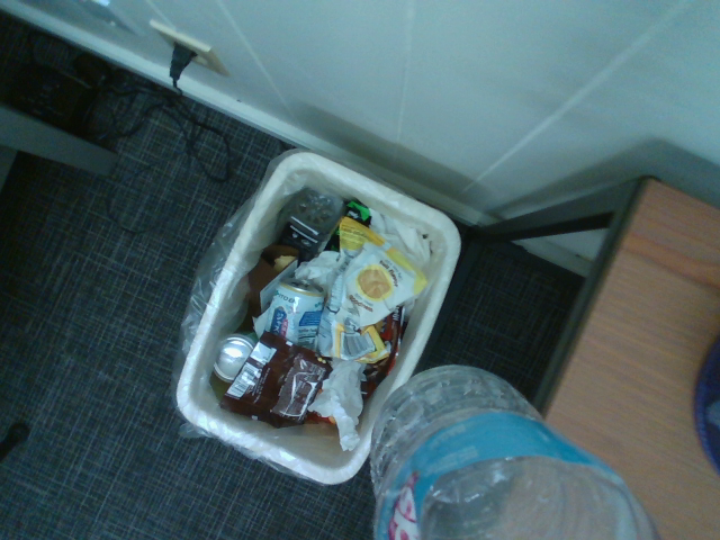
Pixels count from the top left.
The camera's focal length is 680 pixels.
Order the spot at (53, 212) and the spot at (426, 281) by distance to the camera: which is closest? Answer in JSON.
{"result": "spot at (426, 281)"}
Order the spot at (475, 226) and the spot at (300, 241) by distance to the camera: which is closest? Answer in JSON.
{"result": "spot at (300, 241)"}
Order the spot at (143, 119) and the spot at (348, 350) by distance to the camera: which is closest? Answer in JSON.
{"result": "spot at (348, 350)"}
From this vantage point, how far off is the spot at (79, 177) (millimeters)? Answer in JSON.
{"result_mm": 1093}
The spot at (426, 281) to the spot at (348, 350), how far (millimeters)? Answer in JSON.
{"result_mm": 117}
